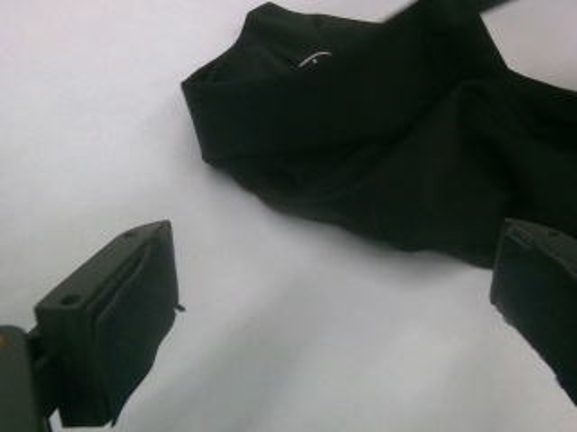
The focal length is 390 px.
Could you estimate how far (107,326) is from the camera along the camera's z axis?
0.067m

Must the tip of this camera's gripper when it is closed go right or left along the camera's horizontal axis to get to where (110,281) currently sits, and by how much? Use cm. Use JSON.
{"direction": "left", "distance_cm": 4.4}

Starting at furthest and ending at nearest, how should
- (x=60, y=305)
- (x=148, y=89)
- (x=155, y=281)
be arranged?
(x=148, y=89) → (x=155, y=281) → (x=60, y=305)

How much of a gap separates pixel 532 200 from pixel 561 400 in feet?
0.288

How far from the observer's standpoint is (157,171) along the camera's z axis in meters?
0.183

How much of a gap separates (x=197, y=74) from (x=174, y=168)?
6.0 cm

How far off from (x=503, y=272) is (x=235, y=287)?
97 mm

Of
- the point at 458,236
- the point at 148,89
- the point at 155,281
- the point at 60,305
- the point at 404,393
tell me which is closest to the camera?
the point at 60,305

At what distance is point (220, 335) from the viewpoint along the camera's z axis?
0.142m

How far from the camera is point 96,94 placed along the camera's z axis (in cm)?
21.0

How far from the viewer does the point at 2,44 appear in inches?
8.90

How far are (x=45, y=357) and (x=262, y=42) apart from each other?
0.220 meters

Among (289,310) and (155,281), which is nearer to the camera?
(155,281)

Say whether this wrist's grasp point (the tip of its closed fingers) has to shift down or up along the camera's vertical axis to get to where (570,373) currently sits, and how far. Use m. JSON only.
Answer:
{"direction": "down", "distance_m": 0.022}

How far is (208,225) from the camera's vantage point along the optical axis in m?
0.169

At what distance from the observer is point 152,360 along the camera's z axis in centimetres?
8.3

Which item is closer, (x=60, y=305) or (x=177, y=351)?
(x=60, y=305)

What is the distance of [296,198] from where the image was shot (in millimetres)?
173

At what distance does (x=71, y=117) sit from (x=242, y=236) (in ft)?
0.367

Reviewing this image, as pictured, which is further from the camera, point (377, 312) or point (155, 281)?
point (377, 312)

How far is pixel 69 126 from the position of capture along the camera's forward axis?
19.4 cm

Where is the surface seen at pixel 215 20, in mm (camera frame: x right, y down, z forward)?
(-50, -134, 266)

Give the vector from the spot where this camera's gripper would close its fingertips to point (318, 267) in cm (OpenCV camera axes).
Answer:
(0.0, 1.5, 5.1)

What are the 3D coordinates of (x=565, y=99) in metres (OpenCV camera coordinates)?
(0.162, -0.068, 0.224)

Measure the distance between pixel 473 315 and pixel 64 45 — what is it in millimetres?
263

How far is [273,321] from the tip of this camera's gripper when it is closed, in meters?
0.051

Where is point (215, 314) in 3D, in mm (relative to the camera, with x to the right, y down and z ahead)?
(-27, 37, 147)
